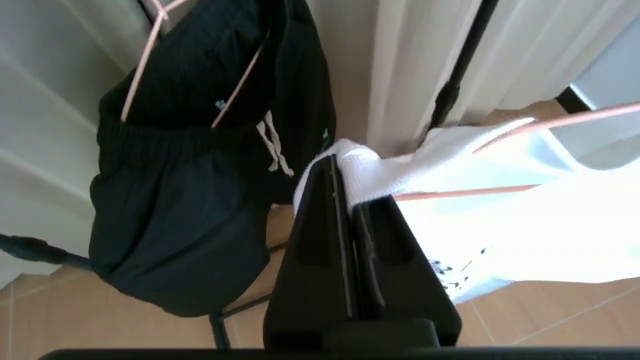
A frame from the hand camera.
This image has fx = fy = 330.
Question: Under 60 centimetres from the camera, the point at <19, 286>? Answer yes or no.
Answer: No

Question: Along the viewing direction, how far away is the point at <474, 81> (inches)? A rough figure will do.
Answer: 41 inches

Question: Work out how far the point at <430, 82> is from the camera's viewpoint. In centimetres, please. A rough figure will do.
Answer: 95 centimetres

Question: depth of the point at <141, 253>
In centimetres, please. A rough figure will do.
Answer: 33 centimetres

